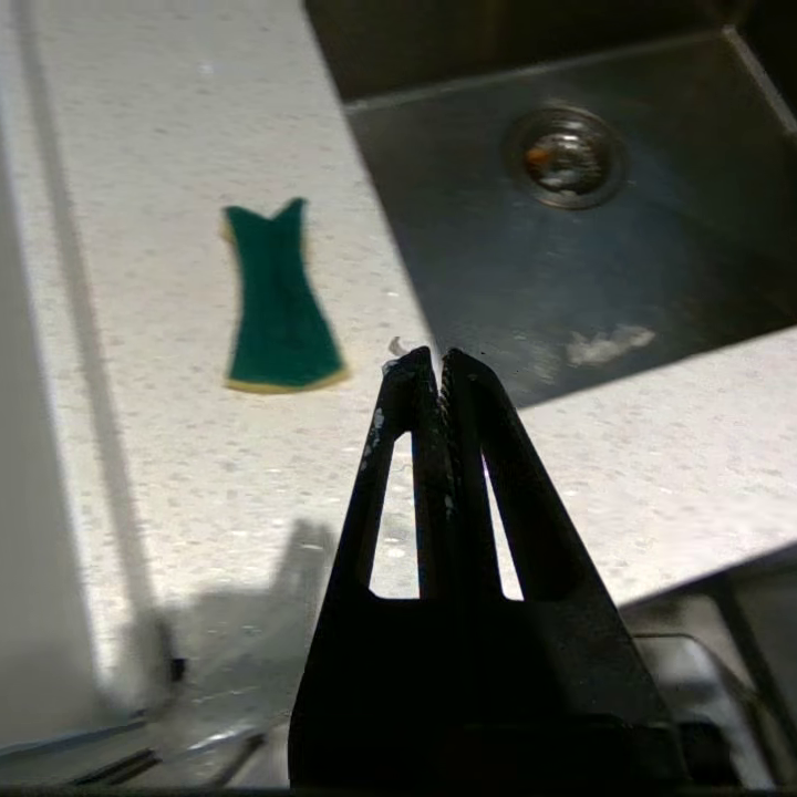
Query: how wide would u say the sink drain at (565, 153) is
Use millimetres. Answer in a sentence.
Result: The sink drain at (565, 153) has a width of 118 millimetres.
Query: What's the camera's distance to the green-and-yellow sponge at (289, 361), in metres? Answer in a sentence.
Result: Seen from the camera, the green-and-yellow sponge at (289, 361) lies at a depth of 0.330 metres.
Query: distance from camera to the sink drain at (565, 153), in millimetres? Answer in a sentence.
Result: The sink drain at (565, 153) is at a depth of 696 millimetres.
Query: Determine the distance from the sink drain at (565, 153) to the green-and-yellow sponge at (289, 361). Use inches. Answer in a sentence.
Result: From the sink drain at (565, 153) to the green-and-yellow sponge at (289, 361) it is 19.0 inches.
